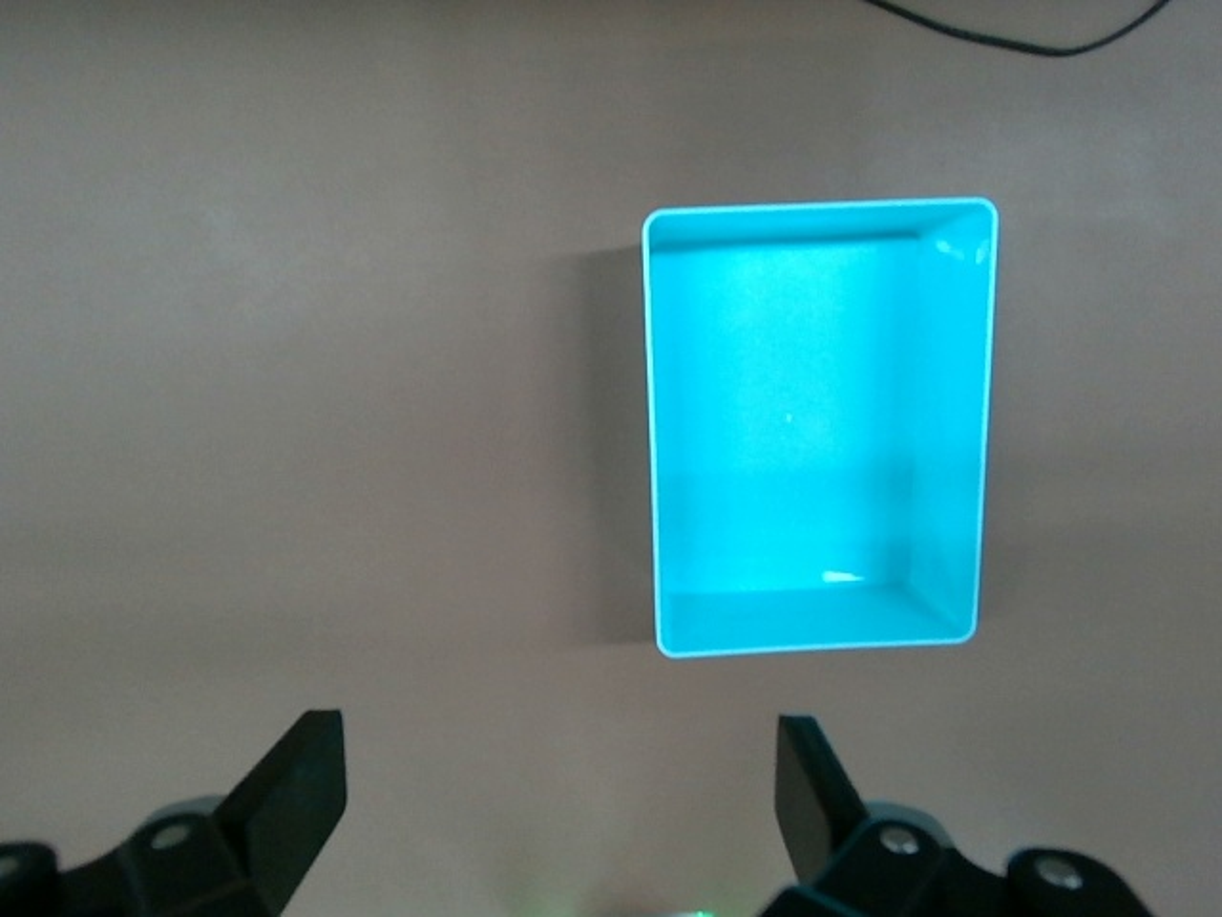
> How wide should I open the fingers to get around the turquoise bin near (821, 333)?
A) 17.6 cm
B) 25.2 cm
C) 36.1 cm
B) 25.2 cm
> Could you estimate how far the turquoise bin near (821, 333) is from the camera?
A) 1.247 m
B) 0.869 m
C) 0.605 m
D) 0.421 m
C) 0.605 m
